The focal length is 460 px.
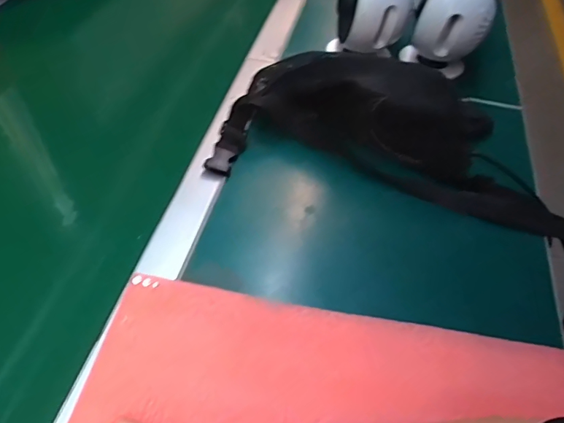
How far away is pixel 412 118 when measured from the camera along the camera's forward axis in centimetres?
51.5

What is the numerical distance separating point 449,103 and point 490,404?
0.31 meters

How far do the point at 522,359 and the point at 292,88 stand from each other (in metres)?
0.36

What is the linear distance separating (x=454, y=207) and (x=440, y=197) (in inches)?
0.72

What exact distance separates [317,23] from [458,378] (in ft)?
2.42

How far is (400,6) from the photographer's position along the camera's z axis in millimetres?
600

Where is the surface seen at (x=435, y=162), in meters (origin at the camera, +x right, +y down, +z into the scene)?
(0.172, -0.055, 0.516)

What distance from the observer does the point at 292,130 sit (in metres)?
0.56

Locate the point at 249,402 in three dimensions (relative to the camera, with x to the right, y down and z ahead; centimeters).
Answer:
(-2.4, 14.2, 34.3)

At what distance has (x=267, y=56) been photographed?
0.68m

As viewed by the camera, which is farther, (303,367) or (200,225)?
(200,225)

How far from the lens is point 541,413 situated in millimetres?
358

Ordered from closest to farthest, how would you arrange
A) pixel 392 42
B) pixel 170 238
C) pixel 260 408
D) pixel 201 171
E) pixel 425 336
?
pixel 260 408
pixel 425 336
pixel 170 238
pixel 201 171
pixel 392 42

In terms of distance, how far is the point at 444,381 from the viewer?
0.37 m

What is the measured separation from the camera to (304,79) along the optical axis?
53.9 centimetres

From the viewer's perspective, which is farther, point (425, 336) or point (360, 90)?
point (360, 90)

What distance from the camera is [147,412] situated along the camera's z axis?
336mm

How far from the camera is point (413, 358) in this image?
37.9cm

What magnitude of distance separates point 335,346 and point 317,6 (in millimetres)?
765

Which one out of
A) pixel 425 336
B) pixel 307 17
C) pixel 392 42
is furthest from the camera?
pixel 307 17

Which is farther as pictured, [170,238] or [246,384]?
[170,238]

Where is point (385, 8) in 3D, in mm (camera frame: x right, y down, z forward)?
(134, -263, 598)

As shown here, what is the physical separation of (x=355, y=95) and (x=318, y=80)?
0.05m
